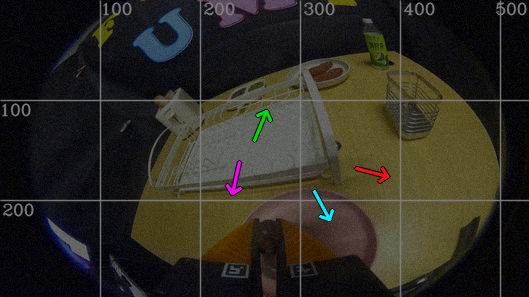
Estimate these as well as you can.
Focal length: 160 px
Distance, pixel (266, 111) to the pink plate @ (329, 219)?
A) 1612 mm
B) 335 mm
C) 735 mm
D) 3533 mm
B)
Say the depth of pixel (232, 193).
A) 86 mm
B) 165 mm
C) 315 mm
C)
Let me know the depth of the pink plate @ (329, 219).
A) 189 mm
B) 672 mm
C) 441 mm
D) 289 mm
A)
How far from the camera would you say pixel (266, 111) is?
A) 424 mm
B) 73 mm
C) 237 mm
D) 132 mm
A)
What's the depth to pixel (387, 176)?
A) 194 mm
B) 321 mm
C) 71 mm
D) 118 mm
A)
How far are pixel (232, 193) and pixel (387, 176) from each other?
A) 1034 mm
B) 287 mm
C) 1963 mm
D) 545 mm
B)
